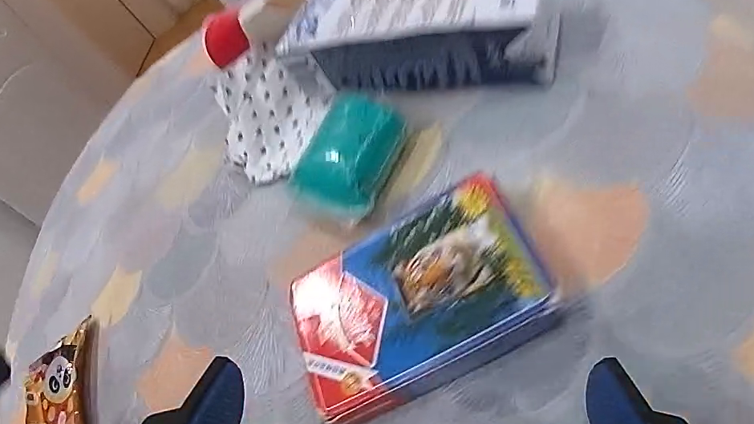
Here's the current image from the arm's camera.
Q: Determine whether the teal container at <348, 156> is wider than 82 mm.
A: No
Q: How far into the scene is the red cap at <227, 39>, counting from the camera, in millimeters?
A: 268 mm
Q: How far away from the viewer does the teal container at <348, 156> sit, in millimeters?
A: 203 mm
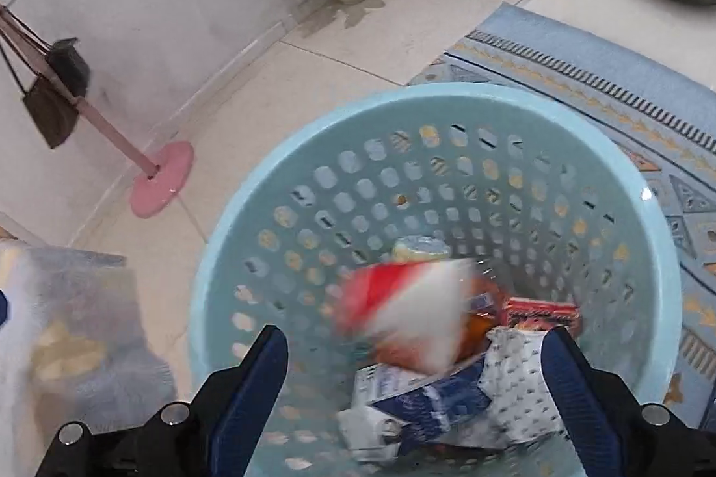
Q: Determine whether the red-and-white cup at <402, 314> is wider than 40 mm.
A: Yes
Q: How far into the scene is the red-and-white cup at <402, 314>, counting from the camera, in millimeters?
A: 246 mm
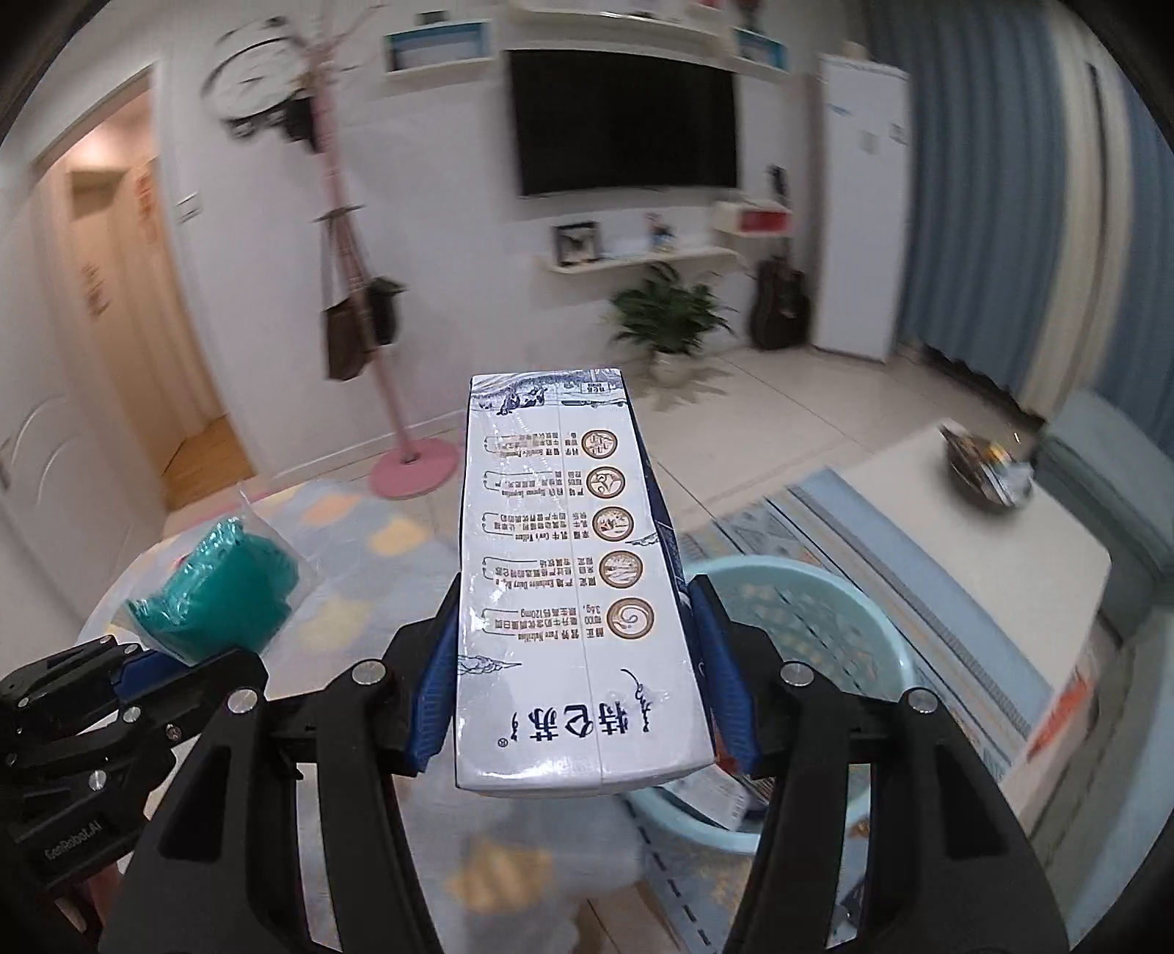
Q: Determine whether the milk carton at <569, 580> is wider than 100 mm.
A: No
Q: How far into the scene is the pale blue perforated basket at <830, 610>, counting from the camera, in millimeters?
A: 364 mm
